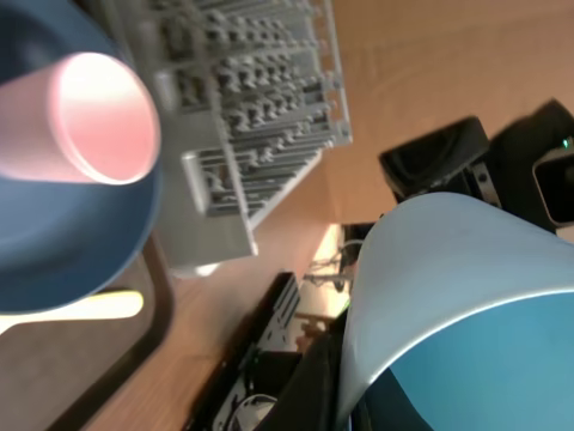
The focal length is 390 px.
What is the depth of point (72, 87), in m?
0.21
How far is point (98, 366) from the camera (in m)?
0.31
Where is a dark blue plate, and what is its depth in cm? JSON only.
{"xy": [49, 237], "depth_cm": 27.4}
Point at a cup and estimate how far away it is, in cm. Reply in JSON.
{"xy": [62, 126], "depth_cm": 19.9}
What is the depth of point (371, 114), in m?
0.87
